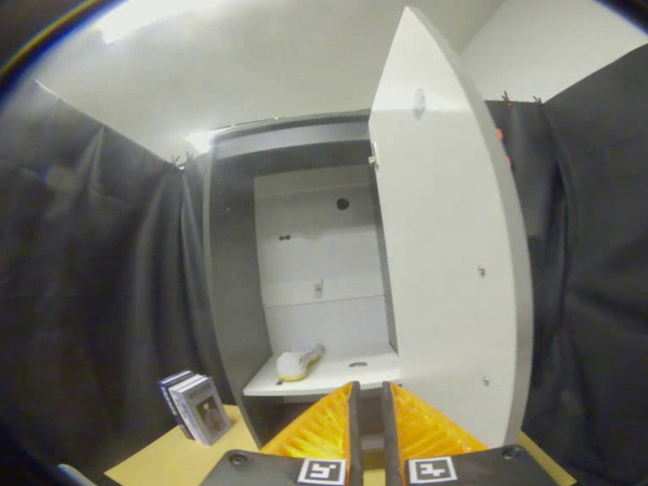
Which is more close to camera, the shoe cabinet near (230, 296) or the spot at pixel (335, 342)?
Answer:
shoe cabinet near (230, 296)
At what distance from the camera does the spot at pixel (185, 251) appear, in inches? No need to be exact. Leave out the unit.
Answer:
46
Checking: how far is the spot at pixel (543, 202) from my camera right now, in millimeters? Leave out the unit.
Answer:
791
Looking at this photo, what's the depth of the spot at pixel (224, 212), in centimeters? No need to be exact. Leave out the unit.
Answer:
58
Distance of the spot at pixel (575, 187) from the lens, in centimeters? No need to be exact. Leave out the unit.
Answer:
71
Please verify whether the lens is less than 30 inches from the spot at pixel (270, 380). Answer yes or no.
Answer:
Yes
